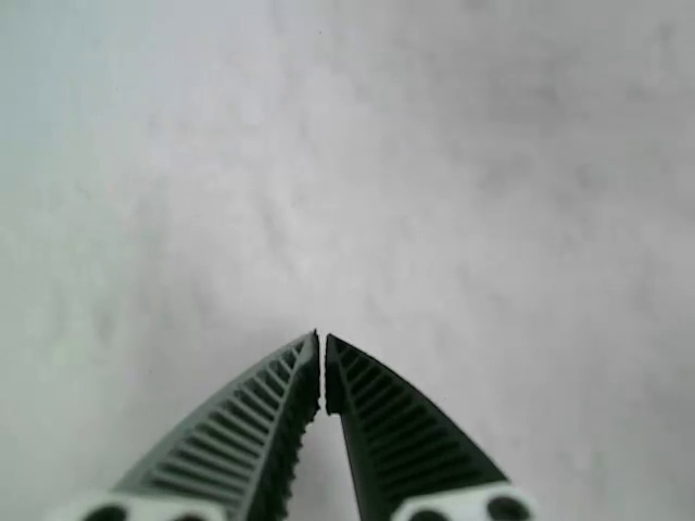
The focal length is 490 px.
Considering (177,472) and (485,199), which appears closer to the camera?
(177,472)

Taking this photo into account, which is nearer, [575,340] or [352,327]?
[575,340]

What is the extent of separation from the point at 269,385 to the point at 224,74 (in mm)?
145

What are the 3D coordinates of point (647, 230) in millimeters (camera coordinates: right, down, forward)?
(88, -9, 144)

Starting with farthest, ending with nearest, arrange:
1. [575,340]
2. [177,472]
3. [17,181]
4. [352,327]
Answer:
[17,181] > [352,327] > [575,340] > [177,472]

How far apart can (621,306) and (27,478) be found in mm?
220

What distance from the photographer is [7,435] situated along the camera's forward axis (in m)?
0.196

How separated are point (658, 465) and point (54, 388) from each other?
209 millimetres

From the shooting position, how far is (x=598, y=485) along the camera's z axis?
13.4cm

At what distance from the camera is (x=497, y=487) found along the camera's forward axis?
75 millimetres

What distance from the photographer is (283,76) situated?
193 millimetres

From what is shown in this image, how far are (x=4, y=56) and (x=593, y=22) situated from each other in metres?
0.267

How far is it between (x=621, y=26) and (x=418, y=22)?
0.067m

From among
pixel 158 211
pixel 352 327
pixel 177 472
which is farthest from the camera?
pixel 158 211

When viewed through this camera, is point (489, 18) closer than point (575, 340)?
No

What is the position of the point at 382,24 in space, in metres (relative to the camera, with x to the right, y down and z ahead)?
(0.013, -0.089, 0.184)

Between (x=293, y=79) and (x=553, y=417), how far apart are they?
0.149m

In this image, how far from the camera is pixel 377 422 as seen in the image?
0.302 ft

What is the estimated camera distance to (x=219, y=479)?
0.080m

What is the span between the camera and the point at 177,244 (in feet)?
0.629

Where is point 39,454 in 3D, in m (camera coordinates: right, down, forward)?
(-0.119, 0.075, 0.190)

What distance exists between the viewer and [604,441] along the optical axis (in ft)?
0.445

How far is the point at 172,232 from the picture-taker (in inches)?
7.63
